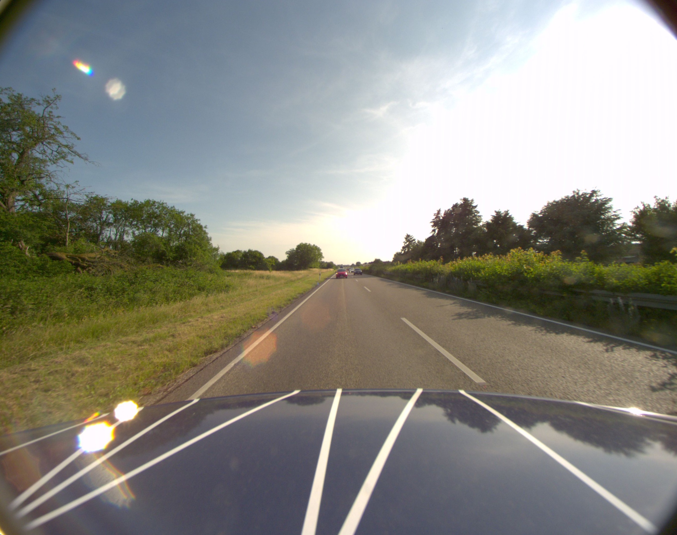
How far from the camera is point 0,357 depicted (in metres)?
4.73

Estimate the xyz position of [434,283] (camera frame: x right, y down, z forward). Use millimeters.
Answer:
(6065, 842, 15275)

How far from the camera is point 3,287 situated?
8086mm

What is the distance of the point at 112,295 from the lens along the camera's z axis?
9.58 metres

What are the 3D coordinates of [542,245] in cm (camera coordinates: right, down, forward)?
(2956, -357, 3474)

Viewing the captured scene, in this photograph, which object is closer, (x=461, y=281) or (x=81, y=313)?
(x=81, y=313)

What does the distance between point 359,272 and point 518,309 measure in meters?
44.5

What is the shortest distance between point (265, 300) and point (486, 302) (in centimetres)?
1034

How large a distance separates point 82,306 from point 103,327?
99.9 inches

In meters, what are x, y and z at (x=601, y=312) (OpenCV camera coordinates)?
(6.20, 1.00, 5.63)

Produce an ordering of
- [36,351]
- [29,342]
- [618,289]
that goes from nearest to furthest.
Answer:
[36,351], [618,289], [29,342]

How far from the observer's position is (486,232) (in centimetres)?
4263

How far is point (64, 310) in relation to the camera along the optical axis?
8.03 meters

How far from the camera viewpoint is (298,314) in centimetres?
877

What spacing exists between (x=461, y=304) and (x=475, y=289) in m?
1.54

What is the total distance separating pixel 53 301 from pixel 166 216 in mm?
22317

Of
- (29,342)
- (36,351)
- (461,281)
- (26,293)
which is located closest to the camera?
(36,351)

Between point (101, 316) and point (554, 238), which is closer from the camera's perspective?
point (101, 316)

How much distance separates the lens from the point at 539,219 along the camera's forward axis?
35.0 metres

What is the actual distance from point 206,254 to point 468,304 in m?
27.1

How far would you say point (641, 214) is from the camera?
20.2 metres

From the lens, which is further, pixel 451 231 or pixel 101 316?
pixel 451 231

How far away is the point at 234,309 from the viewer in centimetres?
1118
